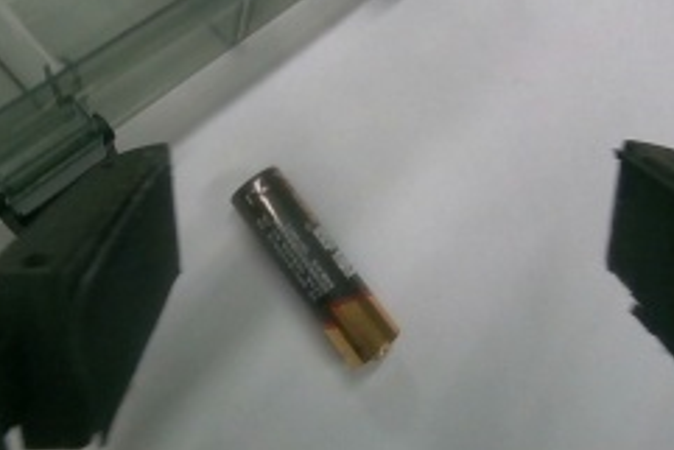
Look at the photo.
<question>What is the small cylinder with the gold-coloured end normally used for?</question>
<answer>Powering small electronic devices</answer>
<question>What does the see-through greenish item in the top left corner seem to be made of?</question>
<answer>Clear plastic</answer>
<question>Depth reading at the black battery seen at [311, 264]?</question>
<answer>approx. 137 mm</answer>
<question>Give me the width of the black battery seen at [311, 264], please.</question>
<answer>approx. 13 mm</answer>
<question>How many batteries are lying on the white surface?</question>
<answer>One</answer>
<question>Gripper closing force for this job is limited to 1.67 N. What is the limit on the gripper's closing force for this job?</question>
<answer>1.67 N</answer>
